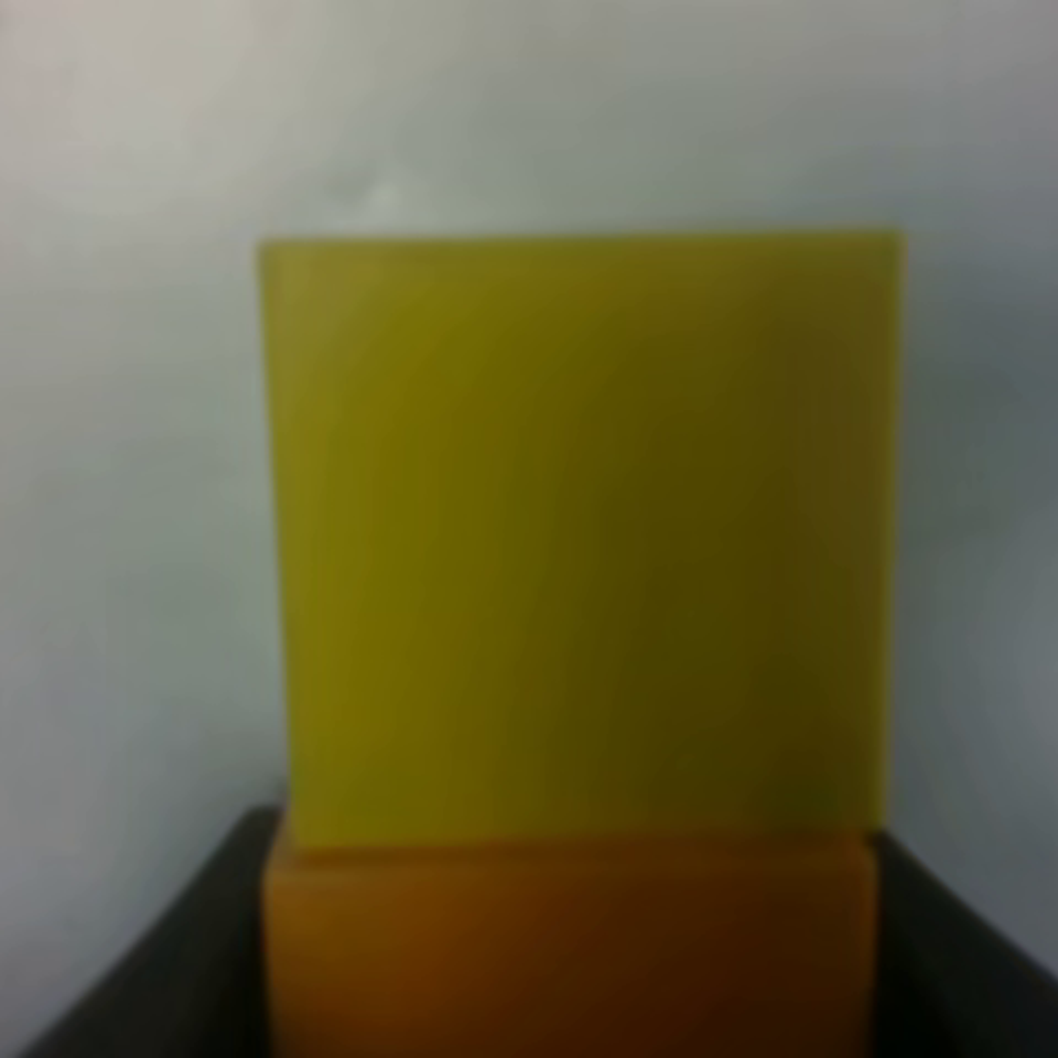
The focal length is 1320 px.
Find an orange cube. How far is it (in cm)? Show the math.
Position in the image: (571, 937)
Endpoints: (265, 944), (876, 944)
Span in the image = 876 − 265 = 611 px
Real span ≈ 4.4 cm
Depth = focal length × real span ÷ span in the image = 1320 × 4.4 ÷ 611 = 9.5 cm
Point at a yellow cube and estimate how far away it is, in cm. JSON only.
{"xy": [585, 530], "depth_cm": 9.6}
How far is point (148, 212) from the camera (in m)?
0.114
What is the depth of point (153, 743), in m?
0.124
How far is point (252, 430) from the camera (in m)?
0.120
